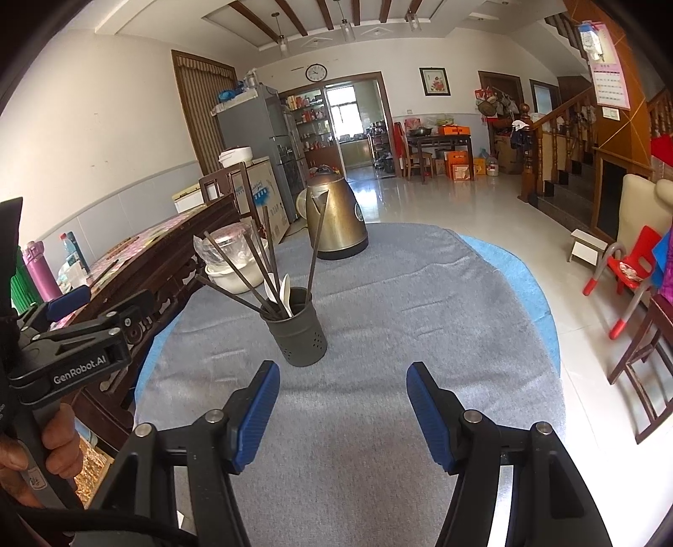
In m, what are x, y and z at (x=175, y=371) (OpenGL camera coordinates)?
(-0.333, -0.151, -0.426)

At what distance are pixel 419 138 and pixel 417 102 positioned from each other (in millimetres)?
908

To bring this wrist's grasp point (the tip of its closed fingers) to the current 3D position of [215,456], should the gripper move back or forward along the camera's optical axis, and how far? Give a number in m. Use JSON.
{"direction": "back", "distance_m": 0.068}

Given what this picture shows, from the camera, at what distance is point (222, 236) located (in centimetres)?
55.6

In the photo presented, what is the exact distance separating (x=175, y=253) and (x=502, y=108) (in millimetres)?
5411

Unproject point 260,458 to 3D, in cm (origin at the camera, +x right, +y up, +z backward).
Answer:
(-10.1, -20.6, -26.9)

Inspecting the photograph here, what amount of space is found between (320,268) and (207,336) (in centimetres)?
31.2

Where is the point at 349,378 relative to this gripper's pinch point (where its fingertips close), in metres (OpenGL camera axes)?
(0.011, -0.079, -0.225)

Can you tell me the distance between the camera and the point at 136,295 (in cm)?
13.3

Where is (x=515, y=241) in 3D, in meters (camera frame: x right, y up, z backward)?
(1.381, 0.434, -1.674)

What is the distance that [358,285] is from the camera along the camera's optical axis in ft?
1.76

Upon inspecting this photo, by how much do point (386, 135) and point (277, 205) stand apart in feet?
9.46

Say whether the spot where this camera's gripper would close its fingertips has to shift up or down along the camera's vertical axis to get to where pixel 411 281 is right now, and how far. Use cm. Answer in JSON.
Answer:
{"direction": "up", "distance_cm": 6.7}

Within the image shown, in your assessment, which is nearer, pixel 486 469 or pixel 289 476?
pixel 486 469

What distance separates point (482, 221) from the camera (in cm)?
207.0

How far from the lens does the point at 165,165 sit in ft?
5.28

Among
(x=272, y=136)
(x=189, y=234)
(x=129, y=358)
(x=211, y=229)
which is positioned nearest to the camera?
(x=129, y=358)

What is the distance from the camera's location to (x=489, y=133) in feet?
11.20

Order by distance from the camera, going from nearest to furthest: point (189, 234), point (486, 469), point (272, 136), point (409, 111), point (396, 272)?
point (486, 469)
point (396, 272)
point (189, 234)
point (272, 136)
point (409, 111)

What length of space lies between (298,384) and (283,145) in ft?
10.43

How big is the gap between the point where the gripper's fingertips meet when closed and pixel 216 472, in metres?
0.08

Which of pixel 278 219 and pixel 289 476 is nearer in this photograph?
pixel 289 476

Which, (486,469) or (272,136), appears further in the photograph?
(272,136)

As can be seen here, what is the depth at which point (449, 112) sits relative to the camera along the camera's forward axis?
336.9cm

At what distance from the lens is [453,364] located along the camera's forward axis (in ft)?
1.07

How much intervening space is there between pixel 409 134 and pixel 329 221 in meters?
3.87

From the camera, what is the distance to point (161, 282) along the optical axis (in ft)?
1.92
